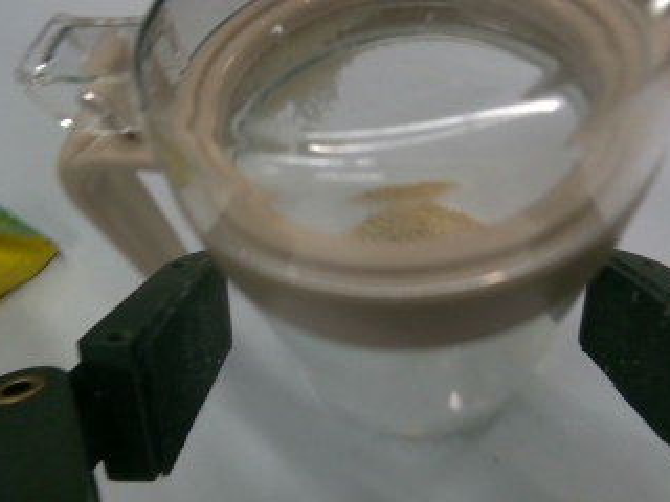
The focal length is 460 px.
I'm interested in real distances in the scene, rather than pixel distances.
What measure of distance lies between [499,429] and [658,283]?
69 mm

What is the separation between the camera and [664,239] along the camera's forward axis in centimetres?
14.5

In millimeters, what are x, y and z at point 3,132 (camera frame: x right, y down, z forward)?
(-169, -61, 245)

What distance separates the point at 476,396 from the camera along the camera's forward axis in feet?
0.432

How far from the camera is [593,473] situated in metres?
0.115

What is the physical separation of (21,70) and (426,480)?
0.948ft

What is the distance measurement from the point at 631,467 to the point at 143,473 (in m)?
0.118

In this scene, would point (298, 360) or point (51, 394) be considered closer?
point (51, 394)

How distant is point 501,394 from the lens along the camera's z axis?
130mm

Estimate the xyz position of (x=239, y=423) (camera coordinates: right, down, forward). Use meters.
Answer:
(-0.029, 0.053, 0.141)

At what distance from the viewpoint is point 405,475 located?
0.407ft

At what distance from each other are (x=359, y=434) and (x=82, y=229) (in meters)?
0.145

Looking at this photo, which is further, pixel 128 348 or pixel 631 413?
pixel 631 413

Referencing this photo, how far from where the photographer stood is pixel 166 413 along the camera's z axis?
0.073 m

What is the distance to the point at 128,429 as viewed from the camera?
6.9cm

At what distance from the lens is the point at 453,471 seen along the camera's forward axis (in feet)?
0.401

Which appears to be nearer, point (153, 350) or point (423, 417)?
point (153, 350)
